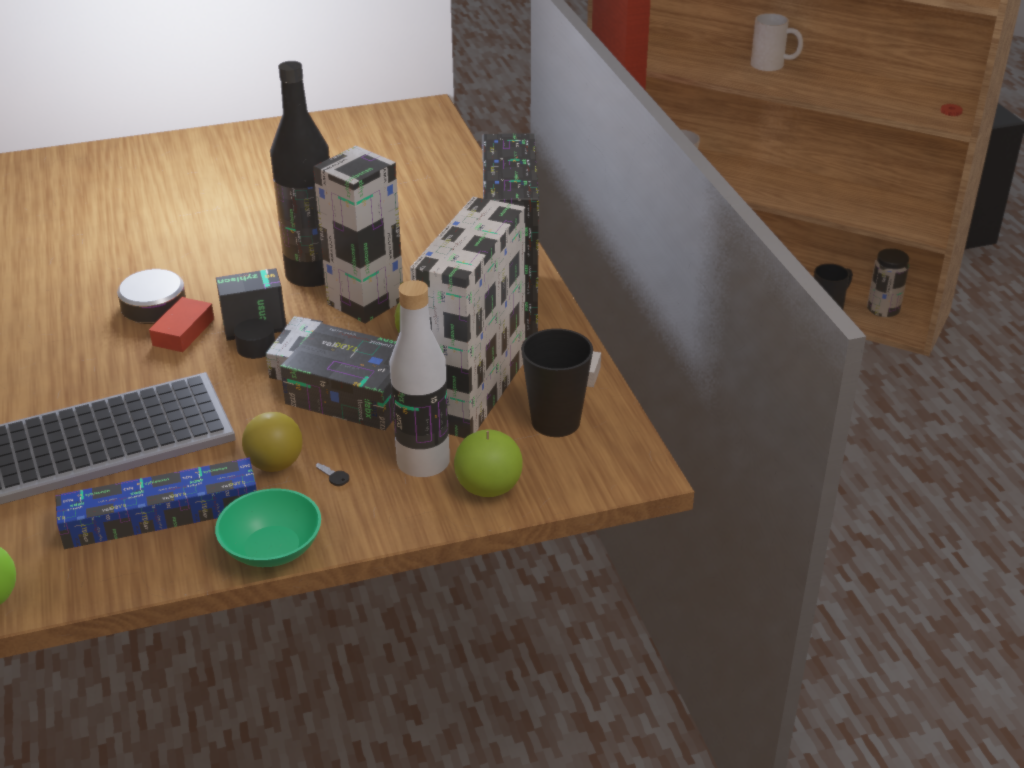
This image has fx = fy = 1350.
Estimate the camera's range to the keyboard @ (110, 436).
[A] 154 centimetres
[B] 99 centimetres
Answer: A
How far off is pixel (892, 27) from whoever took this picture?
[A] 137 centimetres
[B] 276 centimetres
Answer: B
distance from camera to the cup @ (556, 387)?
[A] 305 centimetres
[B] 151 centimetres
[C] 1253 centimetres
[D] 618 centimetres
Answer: B
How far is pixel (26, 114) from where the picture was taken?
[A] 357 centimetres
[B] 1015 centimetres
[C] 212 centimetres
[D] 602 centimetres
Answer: C
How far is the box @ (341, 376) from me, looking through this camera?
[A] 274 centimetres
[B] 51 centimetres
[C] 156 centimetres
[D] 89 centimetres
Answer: C
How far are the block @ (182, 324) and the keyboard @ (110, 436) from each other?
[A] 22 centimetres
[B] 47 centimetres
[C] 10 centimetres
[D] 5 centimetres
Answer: A
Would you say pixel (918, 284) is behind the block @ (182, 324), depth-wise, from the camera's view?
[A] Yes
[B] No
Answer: A
